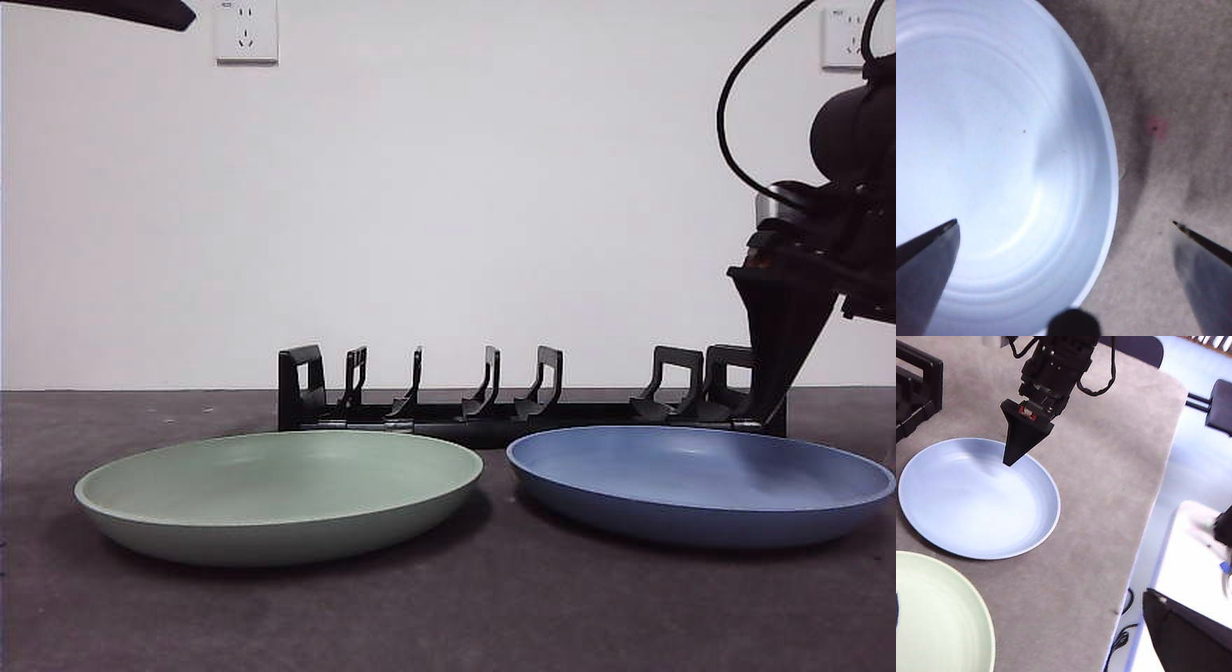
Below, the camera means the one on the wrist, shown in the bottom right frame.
the shallow round pale green plate near (939, 632) alignment move from the tool axis (centimetres) = left: 7.9; down: 14.7
end effector to the shallow round pale green plate near (939, 632) axial (centimetres) = 18.1
